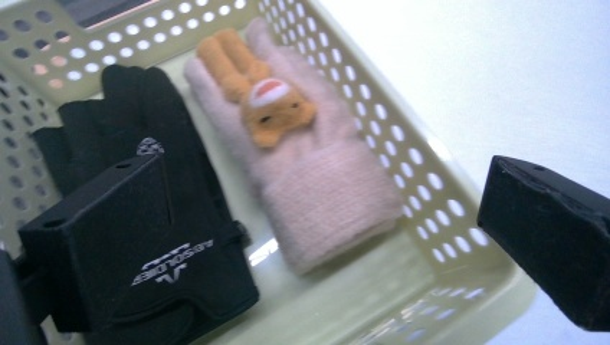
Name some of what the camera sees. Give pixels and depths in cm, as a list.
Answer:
- black glove (146,130): 20.9 cm
- pink glove (317,178): 17.5 cm

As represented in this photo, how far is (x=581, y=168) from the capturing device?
21.7 centimetres

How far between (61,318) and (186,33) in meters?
0.264

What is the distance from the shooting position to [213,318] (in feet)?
0.553

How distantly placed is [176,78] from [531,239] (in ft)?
0.897

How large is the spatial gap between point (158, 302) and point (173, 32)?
21.7 cm

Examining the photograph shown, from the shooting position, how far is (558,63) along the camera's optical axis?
0.834 ft

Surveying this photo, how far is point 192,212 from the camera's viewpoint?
0.624ft

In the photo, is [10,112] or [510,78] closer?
[10,112]

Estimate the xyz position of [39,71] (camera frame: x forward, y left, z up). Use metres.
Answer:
(0.241, 0.207, 0.079)

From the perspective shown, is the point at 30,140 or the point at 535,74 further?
the point at 535,74

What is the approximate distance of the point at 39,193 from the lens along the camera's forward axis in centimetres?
19.4

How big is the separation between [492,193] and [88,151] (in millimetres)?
224

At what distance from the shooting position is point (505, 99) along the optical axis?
24.3 cm

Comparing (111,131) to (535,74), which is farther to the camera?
(535,74)

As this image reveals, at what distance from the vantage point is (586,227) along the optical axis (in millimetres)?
60

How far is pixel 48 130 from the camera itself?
21.6 centimetres

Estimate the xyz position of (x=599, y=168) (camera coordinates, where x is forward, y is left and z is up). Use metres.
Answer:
(0.216, -0.205, 0.003)
